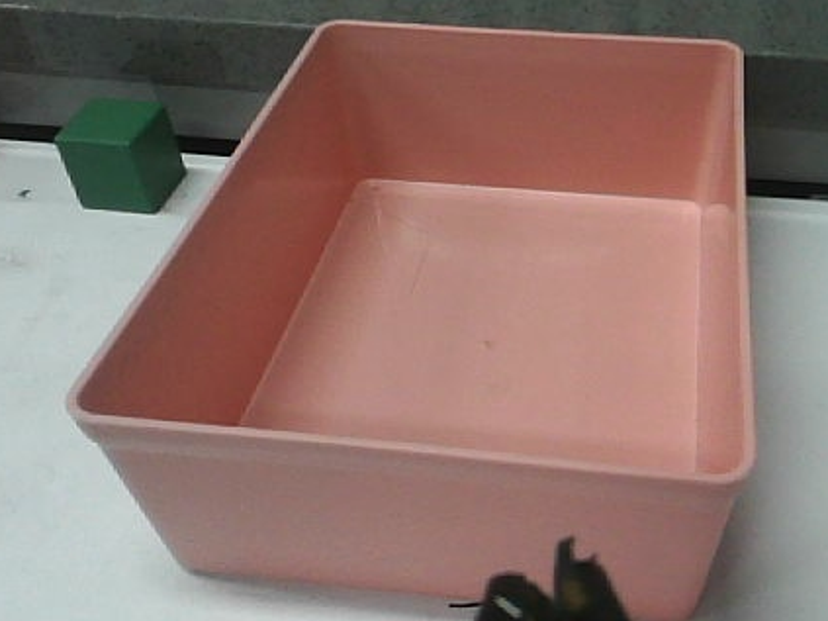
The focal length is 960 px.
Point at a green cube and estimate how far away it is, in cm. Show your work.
Pixel: (118, 147)
Opposite edges: (101, 99), (138, 210)
Apparent span = sqrt((138 - 101)^2 + (210 - 99)^2) = 117 px
True span ≈ 7.0 cm
Distance from the camera = focal length * true span / apparent span = 960 * 7.0 / 117 = 57.4 cm
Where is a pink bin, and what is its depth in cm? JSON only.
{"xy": [435, 343], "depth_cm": 50.4}
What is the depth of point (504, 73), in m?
0.55
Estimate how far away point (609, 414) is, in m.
0.47
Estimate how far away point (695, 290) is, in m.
0.53
